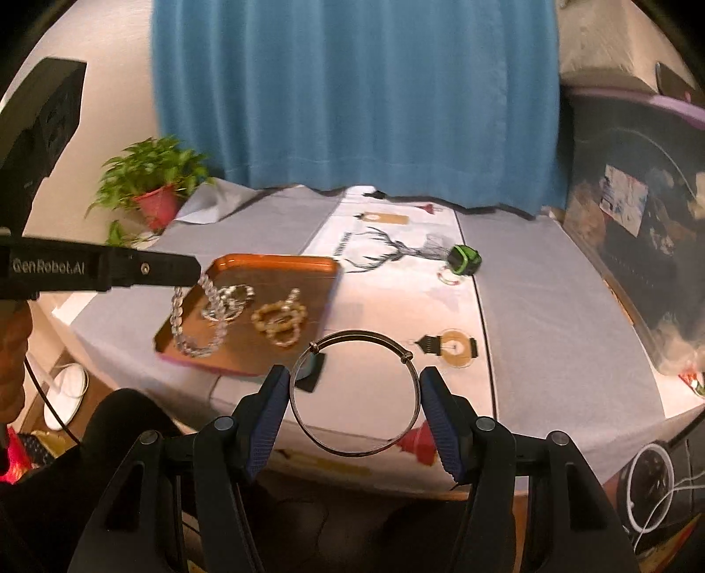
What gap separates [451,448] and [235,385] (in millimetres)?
283

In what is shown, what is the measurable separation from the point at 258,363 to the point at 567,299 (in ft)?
1.709

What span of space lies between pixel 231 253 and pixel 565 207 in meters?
0.939

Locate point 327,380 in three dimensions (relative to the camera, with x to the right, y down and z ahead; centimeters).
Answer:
(-3.0, 9.3, 29.8)

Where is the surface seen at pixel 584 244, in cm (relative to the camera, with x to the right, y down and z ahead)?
(61.4, -14.3, 51.7)

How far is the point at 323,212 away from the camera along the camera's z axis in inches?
26.86

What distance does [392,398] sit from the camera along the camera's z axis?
0.278 metres

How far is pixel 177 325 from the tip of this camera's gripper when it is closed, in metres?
0.117

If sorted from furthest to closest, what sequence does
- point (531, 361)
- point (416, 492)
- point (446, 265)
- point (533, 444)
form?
point (446, 265), point (531, 361), point (416, 492), point (533, 444)

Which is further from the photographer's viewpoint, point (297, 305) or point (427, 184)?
point (427, 184)

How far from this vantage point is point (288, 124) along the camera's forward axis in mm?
686

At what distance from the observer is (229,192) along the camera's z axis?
697mm

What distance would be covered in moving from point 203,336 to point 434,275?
38.4 centimetres

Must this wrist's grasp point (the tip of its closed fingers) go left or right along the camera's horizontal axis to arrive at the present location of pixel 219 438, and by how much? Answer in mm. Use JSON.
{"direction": "left", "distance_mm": 42}

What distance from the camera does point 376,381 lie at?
0.969 ft

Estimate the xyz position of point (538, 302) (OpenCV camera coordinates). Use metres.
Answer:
(0.315, 0.006, 0.384)

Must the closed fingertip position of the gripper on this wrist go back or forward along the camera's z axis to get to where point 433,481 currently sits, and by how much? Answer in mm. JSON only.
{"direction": "forward", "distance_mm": 101}

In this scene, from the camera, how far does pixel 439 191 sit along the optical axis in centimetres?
67.0

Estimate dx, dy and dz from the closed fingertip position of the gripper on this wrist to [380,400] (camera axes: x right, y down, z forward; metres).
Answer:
(0.028, 0.073, 0.147)

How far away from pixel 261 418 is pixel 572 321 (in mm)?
472

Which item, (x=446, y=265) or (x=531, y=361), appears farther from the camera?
(x=446, y=265)

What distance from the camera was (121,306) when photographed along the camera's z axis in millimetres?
415

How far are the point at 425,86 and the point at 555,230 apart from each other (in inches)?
20.79

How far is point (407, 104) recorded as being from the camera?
535mm

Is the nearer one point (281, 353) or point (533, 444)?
point (533, 444)

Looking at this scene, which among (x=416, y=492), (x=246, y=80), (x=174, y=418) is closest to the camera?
(x=416, y=492)

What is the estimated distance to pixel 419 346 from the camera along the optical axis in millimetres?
331
